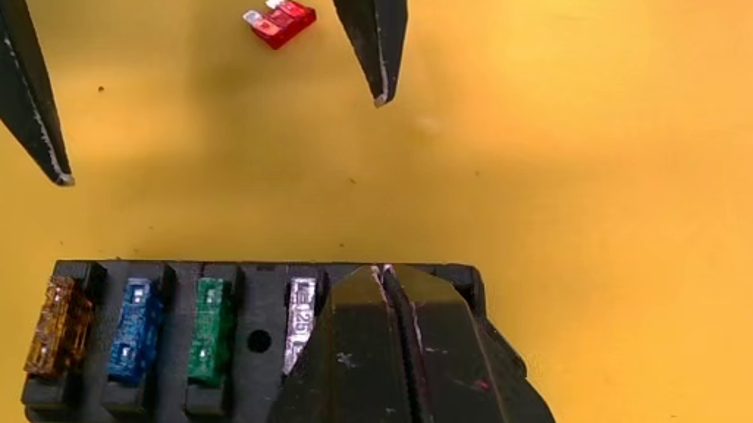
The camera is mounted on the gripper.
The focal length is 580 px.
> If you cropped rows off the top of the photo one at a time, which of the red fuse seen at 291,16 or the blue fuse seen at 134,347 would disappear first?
The red fuse
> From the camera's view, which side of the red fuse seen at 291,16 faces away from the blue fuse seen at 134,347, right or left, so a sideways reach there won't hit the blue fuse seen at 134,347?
Right
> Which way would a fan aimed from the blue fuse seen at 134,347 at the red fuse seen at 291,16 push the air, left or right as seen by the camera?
Right
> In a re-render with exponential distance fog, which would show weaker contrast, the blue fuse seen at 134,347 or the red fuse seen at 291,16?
The red fuse
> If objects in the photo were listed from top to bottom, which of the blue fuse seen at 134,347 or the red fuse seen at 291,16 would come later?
The blue fuse
